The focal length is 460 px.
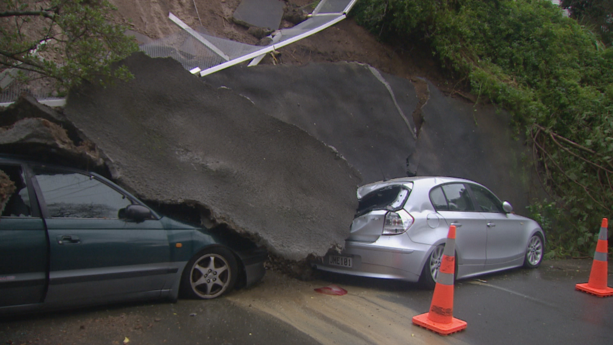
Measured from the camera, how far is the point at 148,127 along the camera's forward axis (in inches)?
215

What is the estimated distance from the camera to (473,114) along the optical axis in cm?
1035

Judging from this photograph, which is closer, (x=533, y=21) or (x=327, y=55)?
(x=327, y=55)

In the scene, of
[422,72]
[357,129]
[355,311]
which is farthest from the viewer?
[422,72]

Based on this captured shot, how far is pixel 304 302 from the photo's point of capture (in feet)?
16.7

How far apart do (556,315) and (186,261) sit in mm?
4069

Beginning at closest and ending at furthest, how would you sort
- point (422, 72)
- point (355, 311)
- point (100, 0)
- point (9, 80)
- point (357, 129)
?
1. point (355, 311)
2. point (9, 80)
3. point (100, 0)
4. point (357, 129)
5. point (422, 72)

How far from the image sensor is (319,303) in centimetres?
510

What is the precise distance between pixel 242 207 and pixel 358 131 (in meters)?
3.92

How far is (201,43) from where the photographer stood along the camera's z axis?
27.6 ft

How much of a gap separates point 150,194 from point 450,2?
9535mm

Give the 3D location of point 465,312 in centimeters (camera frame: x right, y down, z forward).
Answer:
(175, 154, 502)

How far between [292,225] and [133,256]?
6.18ft

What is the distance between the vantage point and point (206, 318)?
432 cm

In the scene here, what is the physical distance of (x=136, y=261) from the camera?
14.4ft

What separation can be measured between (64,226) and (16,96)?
2.76 metres

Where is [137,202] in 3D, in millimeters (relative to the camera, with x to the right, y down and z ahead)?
(-1673, 292, 4527)

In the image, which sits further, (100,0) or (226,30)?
(226,30)

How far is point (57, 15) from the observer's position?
16.3 ft

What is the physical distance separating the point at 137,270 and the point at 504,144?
869 cm

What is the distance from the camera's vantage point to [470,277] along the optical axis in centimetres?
650

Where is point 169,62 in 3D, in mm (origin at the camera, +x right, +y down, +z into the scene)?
(-1825, -1461, 6086)
